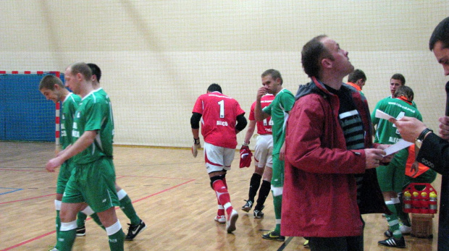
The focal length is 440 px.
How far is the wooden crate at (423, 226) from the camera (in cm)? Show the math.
Endpoints: (422, 213), (422, 238)
Real size ≈ 28.7 cm
Size in the image = 238 - 213 = 25 px
Distance = focal length · real size / size in the image = 440 · 28.7 / 25 = 505.1 cm
